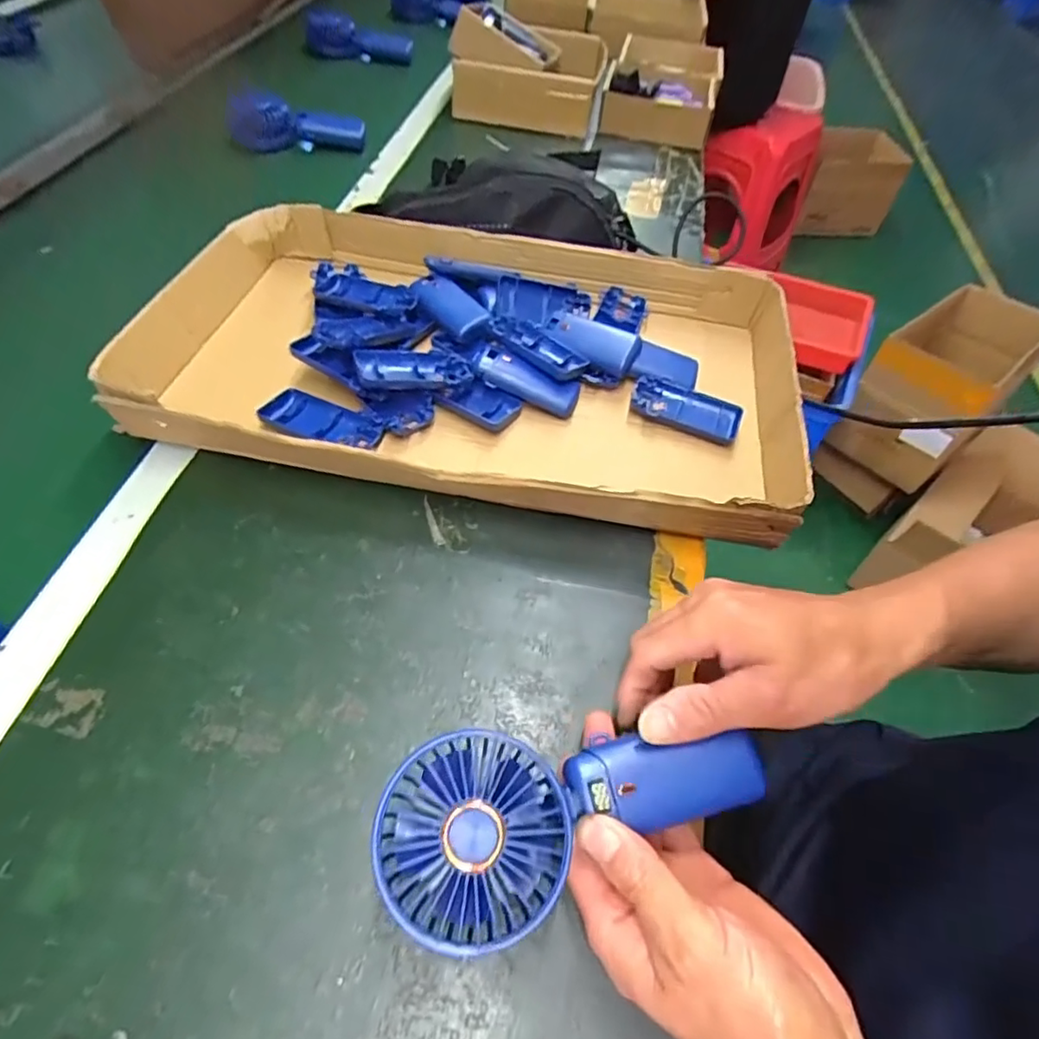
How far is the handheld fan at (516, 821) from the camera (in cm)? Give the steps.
Edges: (406, 933), (746, 733)
Physical span ≈ 18.3 cm
Apparent span = √((746 − 406)² + (933 − 733)²) = 394 px
Focal length ≈ 590 px
Depth = focal length × physical span ÷ apparent span = 590 × 18.3 ÷ 394 = 27.4 cm
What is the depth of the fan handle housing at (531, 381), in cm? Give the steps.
Edges: (471, 355), (576, 405)
Physical span ≈ 9.8 cm
Apparent span = √((576 − 471)² + (405 − 355)²) = 116 px
Depth = focal length × physical span ÷ apparent span = 590 × 9.8 ÷ 116 = 49.8 cm
